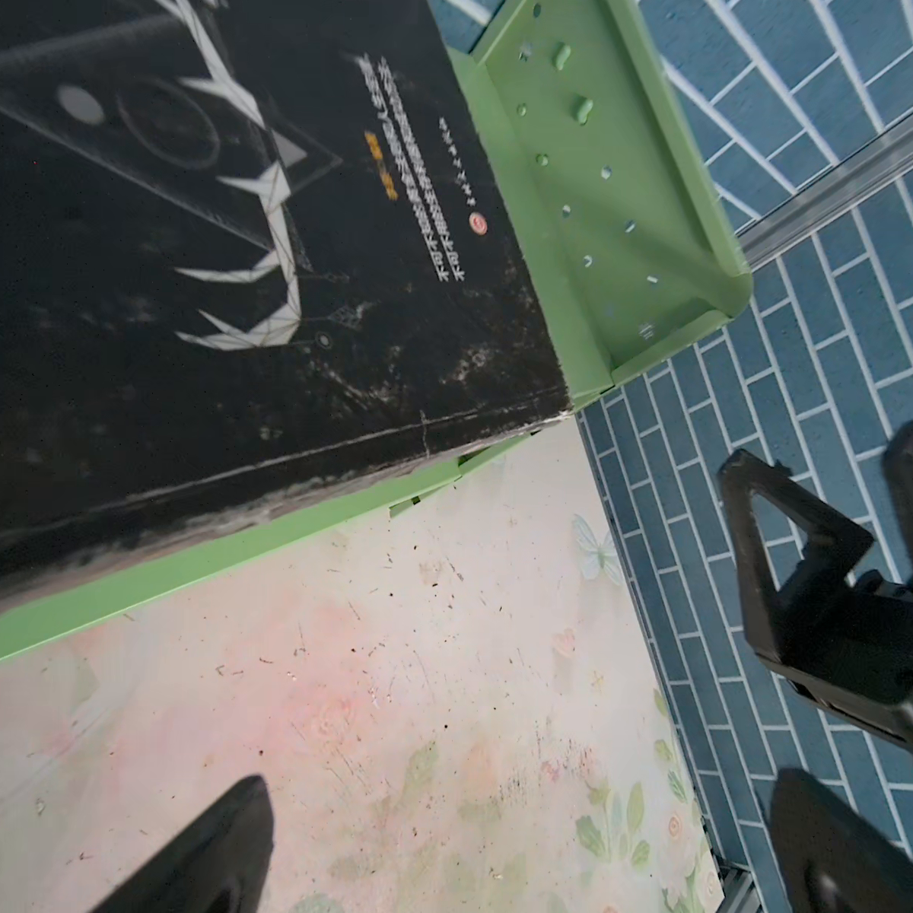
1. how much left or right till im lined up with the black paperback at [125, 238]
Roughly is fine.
Left by 7 cm
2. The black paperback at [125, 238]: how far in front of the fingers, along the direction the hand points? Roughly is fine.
4 cm
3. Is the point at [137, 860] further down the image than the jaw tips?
Yes
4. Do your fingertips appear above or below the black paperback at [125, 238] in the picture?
Below
